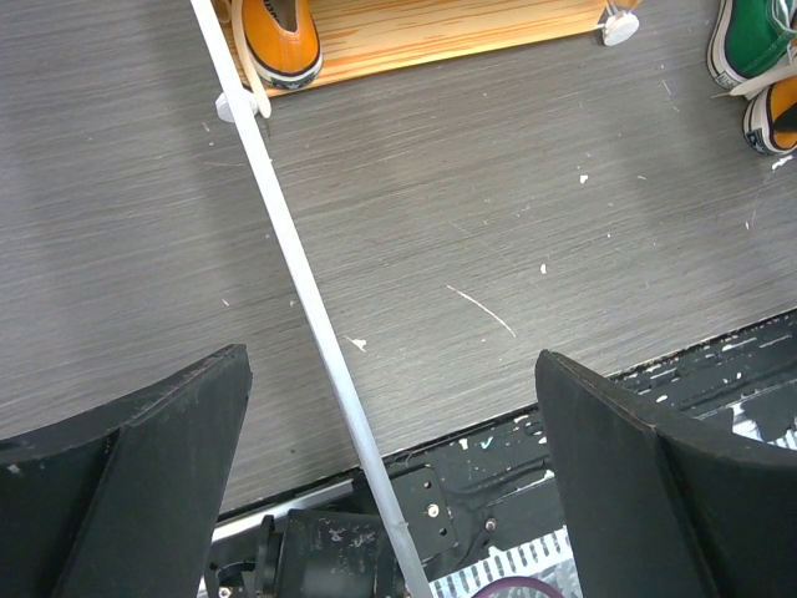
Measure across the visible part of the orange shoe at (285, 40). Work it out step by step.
Actual size ≈ 5.9 cm
Edges: (250, 49), (316, 33)
Apparent size = √((316 - 250)² + (49 - 33)²) = 68 px
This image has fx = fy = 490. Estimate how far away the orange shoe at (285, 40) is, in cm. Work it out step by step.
Distance = focal length × actual size / apparent size = 490 × 5.9 / 68 = 42.5 cm
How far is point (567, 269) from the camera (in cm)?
47.1
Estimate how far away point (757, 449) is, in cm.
7.5
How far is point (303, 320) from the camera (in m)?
0.429
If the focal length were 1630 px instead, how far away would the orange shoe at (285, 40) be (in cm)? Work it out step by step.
Distance = focal length × actual size / apparent size = 1630 × 5.9 / 68 = 141.4 cm
